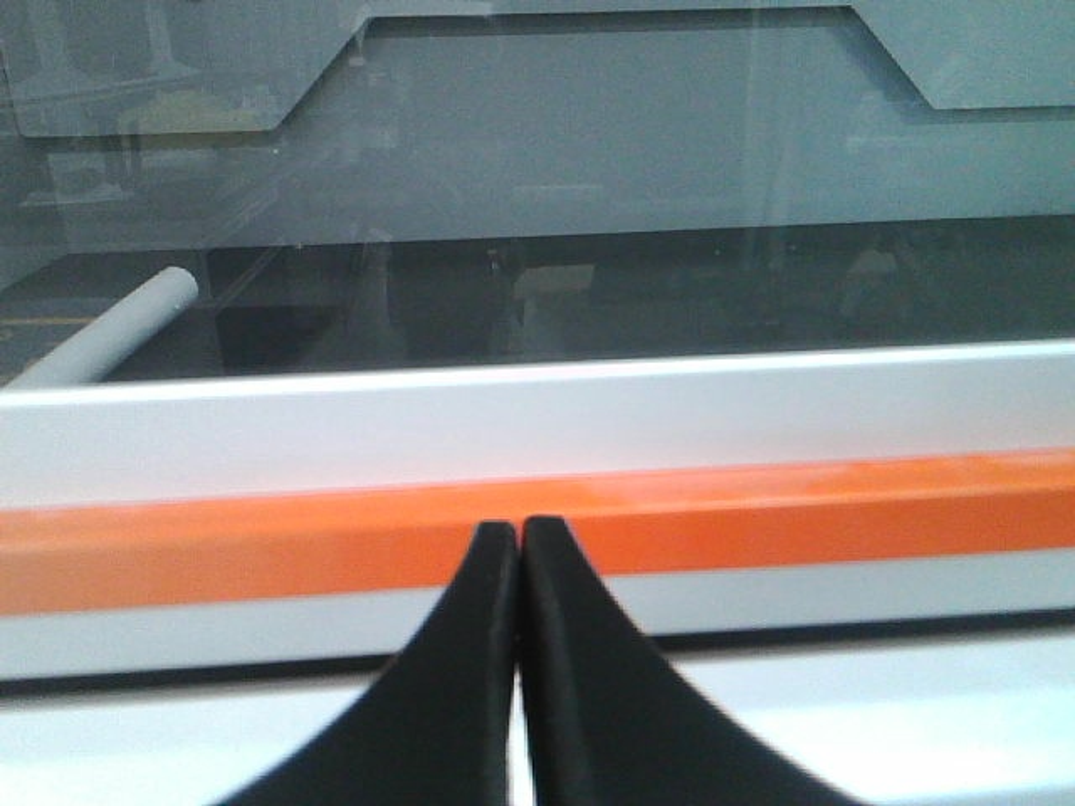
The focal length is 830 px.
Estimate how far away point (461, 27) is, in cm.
90.5
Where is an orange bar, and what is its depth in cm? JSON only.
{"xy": [185, 553], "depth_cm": 23.7}
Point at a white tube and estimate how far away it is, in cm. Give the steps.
Pixel: (98, 348)
Edges: (92, 322), (121, 361)
Size in the image = √((121 - 92)² + (361 - 322)²) = 49 px
Physical size ≈ 3.5 cm
Depth = focal length · physical size / size in the image = 830 · 3.5 / 49 = 59.3 cm
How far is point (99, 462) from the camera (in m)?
0.248
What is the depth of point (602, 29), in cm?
87.5
